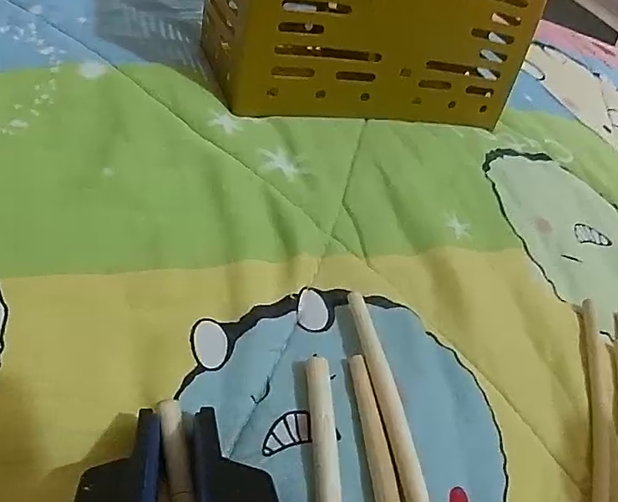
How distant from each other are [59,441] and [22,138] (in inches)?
4.76

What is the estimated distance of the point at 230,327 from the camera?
0.466ft

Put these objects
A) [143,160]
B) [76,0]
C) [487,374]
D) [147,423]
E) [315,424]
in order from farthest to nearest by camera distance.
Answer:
1. [76,0]
2. [143,160]
3. [487,374]
4. [315,424]
5. [147,423]

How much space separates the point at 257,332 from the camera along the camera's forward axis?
5.65 inches

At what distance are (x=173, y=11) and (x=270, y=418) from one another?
23.1 cm

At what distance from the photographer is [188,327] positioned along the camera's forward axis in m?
0.139

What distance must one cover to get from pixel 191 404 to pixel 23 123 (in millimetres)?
133

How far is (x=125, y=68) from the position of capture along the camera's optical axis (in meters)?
0.213

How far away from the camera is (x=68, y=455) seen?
0.347 feet

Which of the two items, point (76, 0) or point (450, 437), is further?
point (76, 0)

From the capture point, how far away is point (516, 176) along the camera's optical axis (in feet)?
0.766

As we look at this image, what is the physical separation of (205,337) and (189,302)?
0.040 feet

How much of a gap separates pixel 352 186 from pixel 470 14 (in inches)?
4.16

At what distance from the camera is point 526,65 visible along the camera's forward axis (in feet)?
1.125

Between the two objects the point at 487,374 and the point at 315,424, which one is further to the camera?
the point at 487,374

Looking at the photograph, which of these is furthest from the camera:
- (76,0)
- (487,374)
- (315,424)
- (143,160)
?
(76,0)

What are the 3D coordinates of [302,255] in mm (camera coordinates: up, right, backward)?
(-1, -2, -167)

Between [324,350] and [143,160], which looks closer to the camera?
[324,350]

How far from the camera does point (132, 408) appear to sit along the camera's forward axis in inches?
4.67

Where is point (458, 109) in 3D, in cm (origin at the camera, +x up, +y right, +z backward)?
(7.2, 8.0, -25.5)

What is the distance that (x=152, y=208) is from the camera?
0.164 meters

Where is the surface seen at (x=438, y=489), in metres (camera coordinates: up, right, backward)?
(-0.061, 0.037, -0.125)
